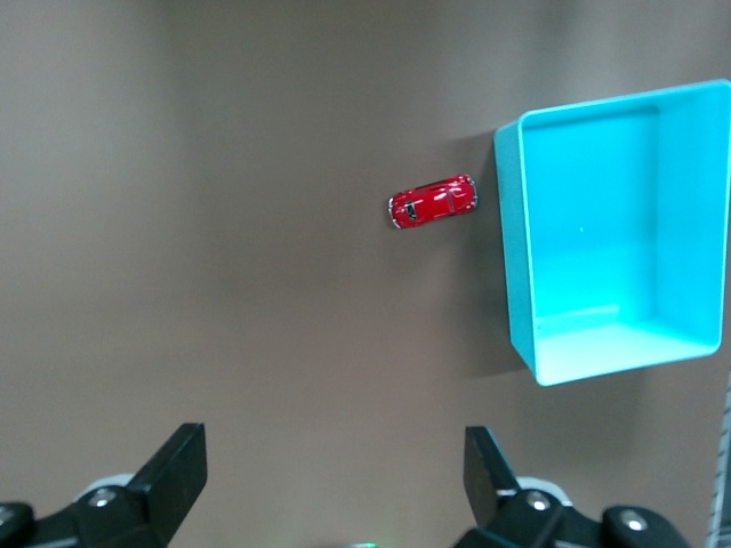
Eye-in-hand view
| measured depth of the spot at 49,424 (centimeters) | 60 |
| camera-to-spot at 247,305 distance (centimeters) | 58 |
| farthest of the spot at 467,513 and the spot at 424,299 | spot at 467,513 |
| 3D distance between the spot at 314,461 and the spot at 509,389 (centimeters) | 31 |
| the spot at 573,500 camera depth (centimeters) | 71 |
| camera range to the spot at 509,389 (centimeters) | 65 |
| depth reading for the spot at 314,461 (centimeters) | 65 |
